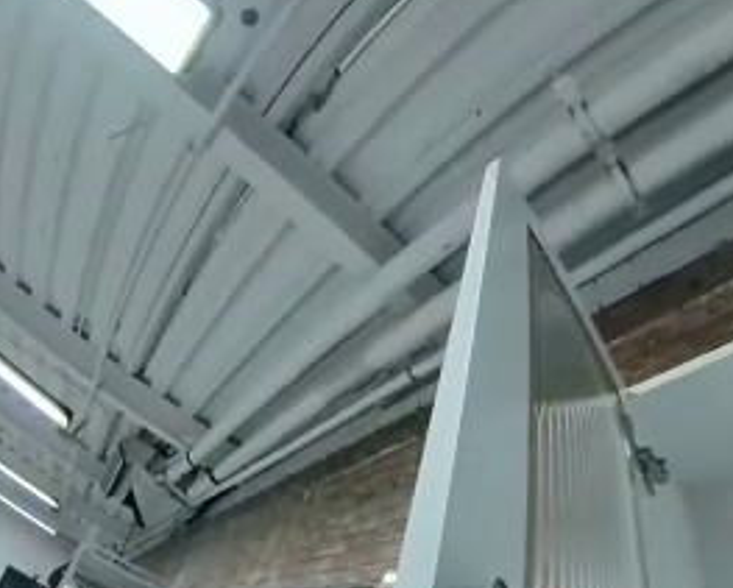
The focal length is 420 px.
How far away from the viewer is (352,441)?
1722 millimetres

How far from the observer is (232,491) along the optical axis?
8.852ft

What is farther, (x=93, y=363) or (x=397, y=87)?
(x=93, y=363)

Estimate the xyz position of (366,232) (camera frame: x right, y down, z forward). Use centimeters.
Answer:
(-0.1, -20.7, 145.0)

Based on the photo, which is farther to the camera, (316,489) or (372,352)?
(316,489)

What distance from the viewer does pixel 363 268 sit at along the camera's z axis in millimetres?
1404

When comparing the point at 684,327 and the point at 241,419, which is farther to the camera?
the point at 241,419

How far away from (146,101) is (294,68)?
65.0cm

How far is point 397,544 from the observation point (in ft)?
3.257

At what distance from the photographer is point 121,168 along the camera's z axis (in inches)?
69.97

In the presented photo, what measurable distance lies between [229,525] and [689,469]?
249.0 cm

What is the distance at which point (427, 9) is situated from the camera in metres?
1.150

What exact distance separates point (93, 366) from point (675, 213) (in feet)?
9.838

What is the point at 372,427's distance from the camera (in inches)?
65.86

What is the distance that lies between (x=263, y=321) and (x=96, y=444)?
2.721 meters

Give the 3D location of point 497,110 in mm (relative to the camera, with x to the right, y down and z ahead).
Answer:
(373, -564, 1224)

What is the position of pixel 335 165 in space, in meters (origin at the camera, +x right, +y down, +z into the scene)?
(-0.109, -0.443, 1.491)

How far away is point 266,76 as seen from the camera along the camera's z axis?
4.533 ft

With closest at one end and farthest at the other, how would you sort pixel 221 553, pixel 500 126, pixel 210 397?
pixel 500 126
pixel 221 553
pixel 210 397

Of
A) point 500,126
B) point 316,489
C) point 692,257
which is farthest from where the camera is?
point 316,489

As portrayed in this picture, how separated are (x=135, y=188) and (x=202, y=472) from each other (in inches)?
61.06

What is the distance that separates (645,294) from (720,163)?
37.1 centimetres

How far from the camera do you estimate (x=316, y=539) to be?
1.349 metres
